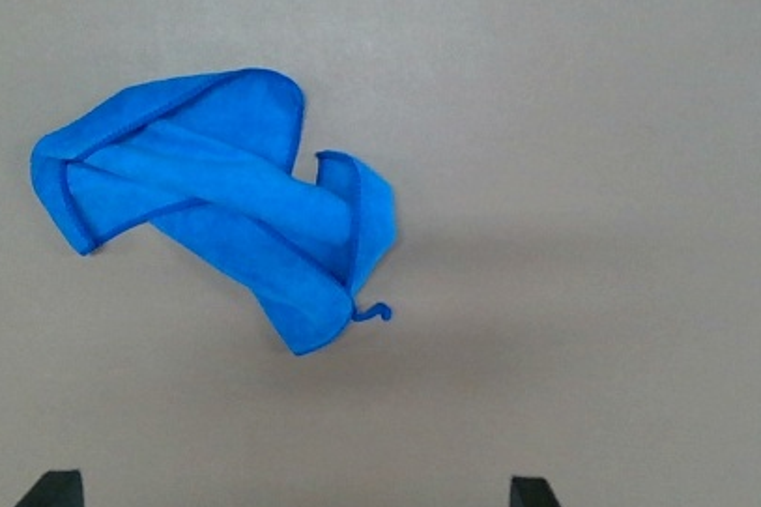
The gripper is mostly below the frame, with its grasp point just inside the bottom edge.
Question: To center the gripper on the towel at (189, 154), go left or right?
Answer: left

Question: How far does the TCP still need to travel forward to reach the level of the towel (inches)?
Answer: 14.9

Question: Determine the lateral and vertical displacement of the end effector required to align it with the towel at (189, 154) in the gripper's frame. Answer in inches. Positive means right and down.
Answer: [-4.1, -2.8]

